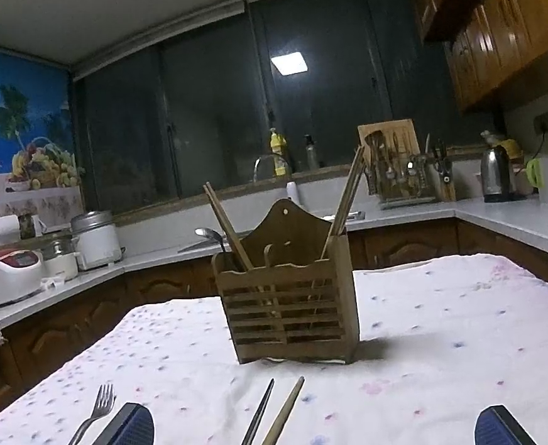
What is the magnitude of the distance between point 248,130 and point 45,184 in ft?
4.226

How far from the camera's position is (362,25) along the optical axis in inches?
82.75

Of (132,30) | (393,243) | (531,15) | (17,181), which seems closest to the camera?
(531,15)

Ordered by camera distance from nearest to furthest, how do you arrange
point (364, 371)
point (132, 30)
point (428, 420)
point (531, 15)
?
point (428, 420) → point (364, 371) → point (531, 15) → point (132, 30)

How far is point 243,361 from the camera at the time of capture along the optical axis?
44.4cm

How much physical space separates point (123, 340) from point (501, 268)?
67.8cm

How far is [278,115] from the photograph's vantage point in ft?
7.354

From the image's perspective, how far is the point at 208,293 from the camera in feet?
5.250

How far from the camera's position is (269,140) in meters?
2.252

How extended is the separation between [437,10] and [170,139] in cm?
169.1

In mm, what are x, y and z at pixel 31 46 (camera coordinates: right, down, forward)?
(-1531, -1183, 1914)

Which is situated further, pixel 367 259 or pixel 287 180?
pixel 287 180

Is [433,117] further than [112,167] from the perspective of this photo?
No

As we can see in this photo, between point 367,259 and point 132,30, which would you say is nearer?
point 367,259

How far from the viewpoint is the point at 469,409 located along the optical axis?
0.248 m

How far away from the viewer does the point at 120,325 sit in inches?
28.96

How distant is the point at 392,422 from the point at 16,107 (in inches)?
98.39

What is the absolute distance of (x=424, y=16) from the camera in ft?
5.758

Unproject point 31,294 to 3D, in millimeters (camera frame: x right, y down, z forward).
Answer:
(-988, 239, 1321)

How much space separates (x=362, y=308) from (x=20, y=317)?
111.0 cm

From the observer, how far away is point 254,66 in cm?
224.2

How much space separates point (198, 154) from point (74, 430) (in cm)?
212.3

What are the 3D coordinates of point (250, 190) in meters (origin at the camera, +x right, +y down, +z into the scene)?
(-0.131, -0.177, 2.140)
